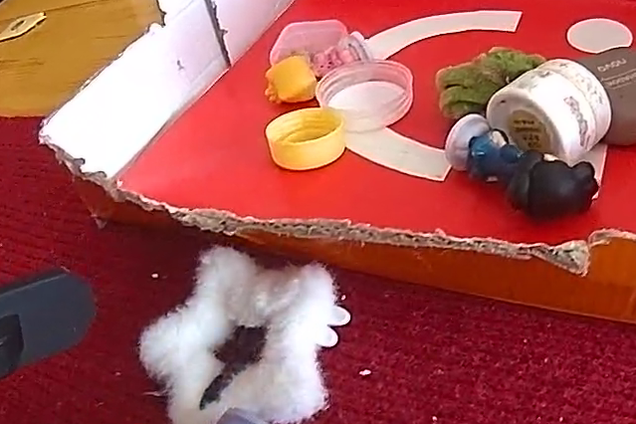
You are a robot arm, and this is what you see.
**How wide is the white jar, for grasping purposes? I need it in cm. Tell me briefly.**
The white jar measures 3.4 cm across.

